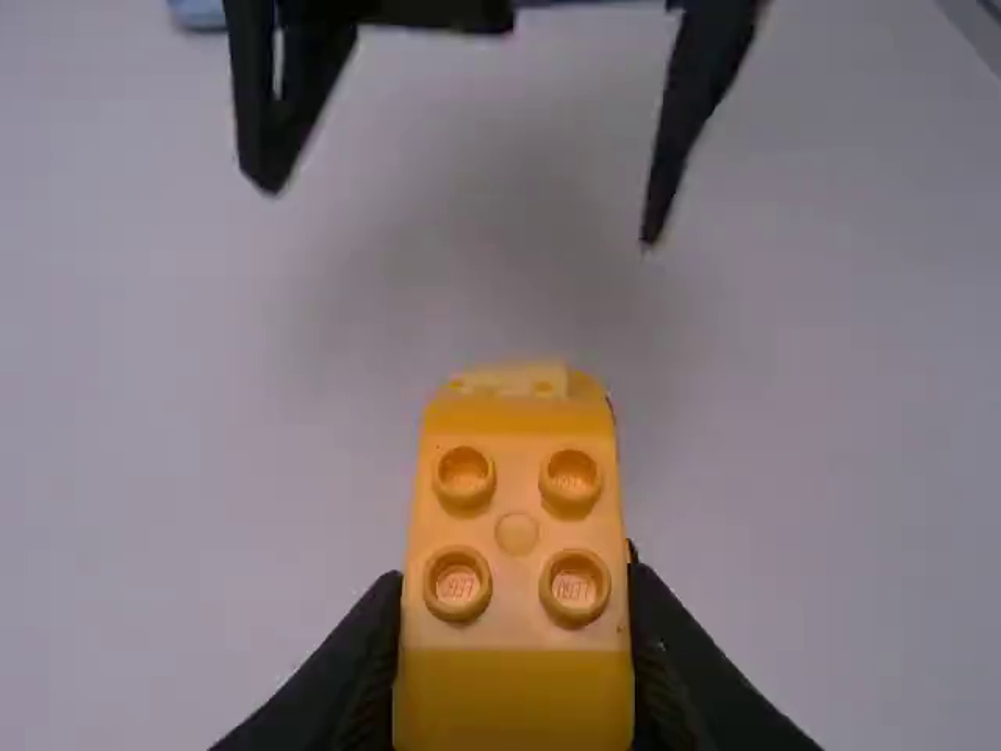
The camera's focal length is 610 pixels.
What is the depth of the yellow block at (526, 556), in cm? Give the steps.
Physical size ≈ 3.2 cm
Opposite edges: (407, 556), (626, 556)
Size in pixels = 626 - 407 = 219 px
Distance from the camera = focal length × physical size / size in pixels = 610 × 3.2 / 219 = 8.9 cm
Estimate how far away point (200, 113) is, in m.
0.349
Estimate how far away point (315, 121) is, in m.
0.164
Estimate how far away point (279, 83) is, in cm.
15.5
